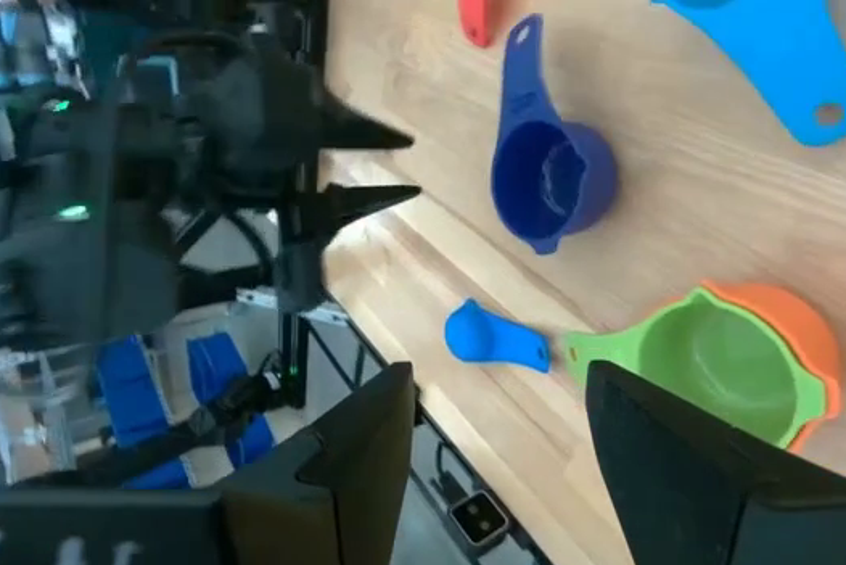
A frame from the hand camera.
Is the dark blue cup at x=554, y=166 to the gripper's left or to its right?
Right, that's it.
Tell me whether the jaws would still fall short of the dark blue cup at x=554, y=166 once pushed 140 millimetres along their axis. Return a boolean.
True
